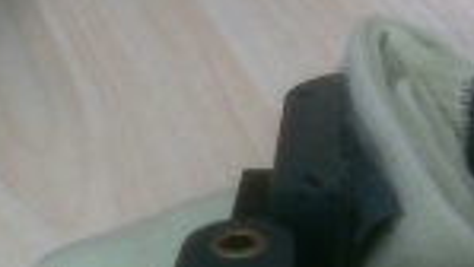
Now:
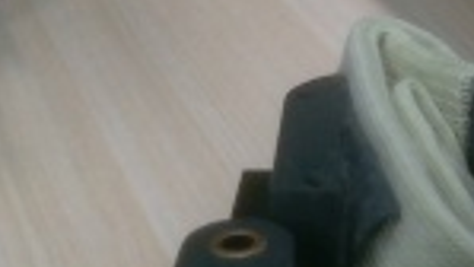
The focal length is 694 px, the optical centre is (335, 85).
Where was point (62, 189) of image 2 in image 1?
[107, 6]
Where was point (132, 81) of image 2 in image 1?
out of view
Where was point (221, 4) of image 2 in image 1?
out of view
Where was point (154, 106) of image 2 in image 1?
out of view
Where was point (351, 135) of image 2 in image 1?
on the gripper
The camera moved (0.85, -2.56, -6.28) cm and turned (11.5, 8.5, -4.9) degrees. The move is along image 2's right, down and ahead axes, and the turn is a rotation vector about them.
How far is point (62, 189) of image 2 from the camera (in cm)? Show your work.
Match in image 1: (107, 6)
Lens distortion: small
Without the rotation = (107, 6) rotated by (-11.5, -8.5, 4.9) degrees = (-10, 120)
Parallax in x = -10 - 62 = -72 px
Pixels from centre = -10 - 335 = -345 px
Depth = (focal length * move right - pixels from centre * move ahead) / parallax = (694 * 0.85 - (-345) * (-6.28)) / (-72) = (589.9 - 2166.6) / (-72) = -1576.7 / (-72) = 21.9 cm
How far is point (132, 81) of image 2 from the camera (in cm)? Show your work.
Match in image 1: out of view, so can't triangulate
Depth ~ 24.8 cm
